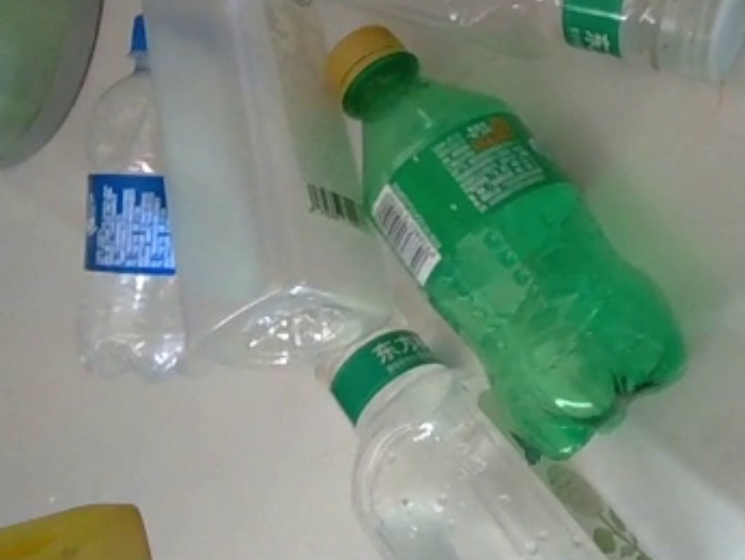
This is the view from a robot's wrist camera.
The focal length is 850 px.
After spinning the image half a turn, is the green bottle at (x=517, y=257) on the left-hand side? yes
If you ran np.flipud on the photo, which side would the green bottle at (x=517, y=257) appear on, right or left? right
